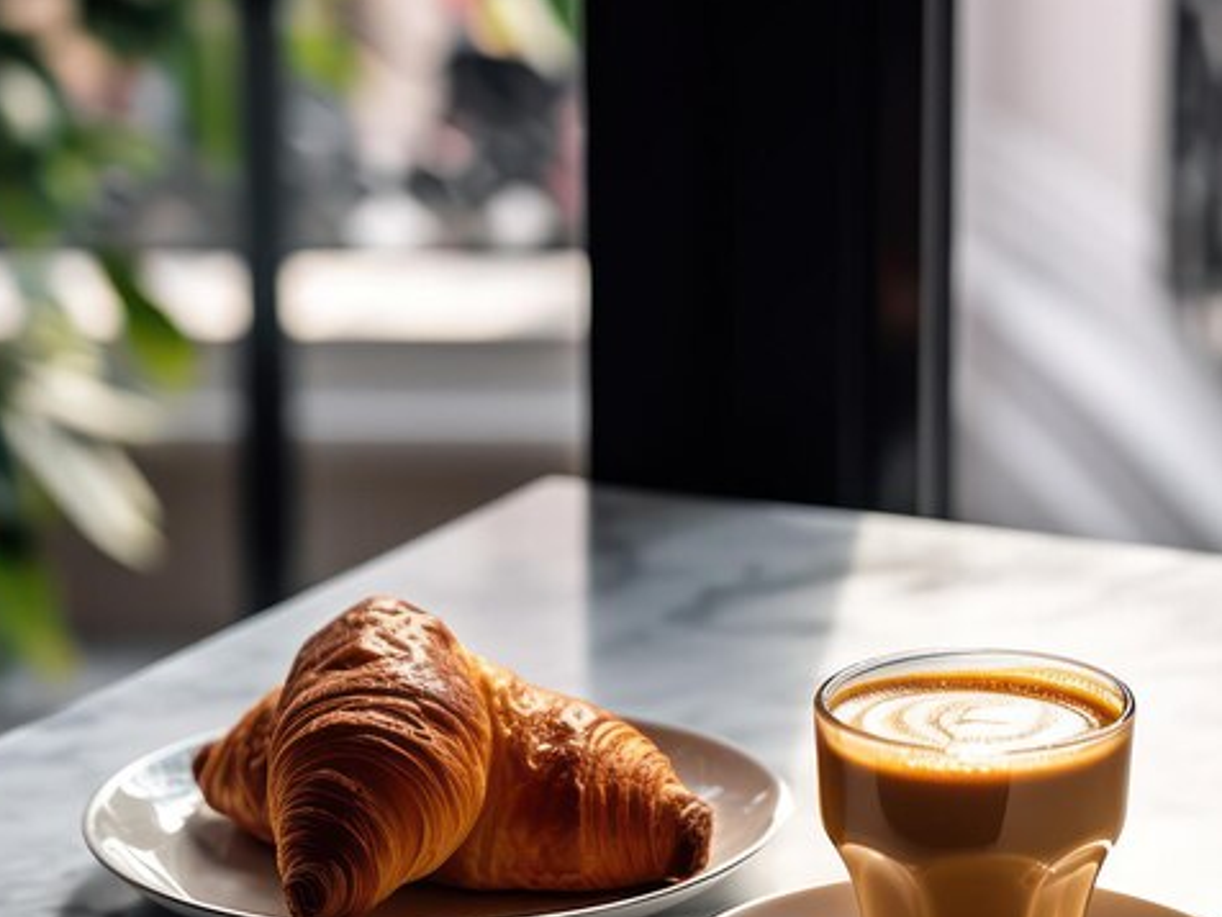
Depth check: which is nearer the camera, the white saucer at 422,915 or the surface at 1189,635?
white saucer at 422,915
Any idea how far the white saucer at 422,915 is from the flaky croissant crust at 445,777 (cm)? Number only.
4.5
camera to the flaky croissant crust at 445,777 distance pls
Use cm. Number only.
100.0
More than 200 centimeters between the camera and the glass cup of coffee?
No
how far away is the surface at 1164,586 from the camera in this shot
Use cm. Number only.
137.6
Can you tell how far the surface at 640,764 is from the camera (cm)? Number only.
103.3
